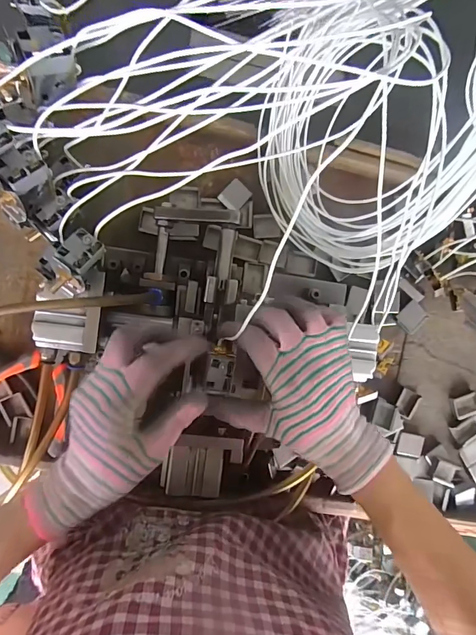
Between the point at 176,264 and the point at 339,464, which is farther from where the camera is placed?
the point at 176,264

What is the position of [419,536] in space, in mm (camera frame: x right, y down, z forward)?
(144, 173, 310)

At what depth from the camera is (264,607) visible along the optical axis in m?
0.256

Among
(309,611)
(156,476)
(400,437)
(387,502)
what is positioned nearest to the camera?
(309,611)

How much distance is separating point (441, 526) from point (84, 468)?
0.934 ft

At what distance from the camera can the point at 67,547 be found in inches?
13.91

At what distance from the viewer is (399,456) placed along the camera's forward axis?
475 mm

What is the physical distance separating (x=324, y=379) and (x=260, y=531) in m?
0.142

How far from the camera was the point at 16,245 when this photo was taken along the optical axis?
0.418m

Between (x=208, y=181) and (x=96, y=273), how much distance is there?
17.5 centimetres

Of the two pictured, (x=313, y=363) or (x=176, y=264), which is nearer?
(x=313, y=363)

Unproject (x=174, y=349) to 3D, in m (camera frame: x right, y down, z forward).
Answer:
(-0.048, 0.024, 0.294)

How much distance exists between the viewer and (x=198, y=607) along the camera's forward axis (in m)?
0.242

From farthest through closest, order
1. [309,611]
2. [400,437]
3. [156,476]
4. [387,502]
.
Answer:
[400,437] → [156,476] → [387,502] → [309,611]

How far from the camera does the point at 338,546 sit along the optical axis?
468 millimetres

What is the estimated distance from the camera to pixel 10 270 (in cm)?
42.0

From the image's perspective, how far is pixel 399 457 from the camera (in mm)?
476

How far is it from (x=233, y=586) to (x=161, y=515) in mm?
90

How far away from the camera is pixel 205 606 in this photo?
0.802ft

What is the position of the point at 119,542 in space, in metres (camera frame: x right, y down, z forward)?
(-0.093, 0.176, 0.308)

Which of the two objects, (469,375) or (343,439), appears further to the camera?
(469,375)

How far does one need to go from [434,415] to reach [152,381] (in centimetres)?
38.3

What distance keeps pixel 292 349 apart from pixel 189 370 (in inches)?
4.62
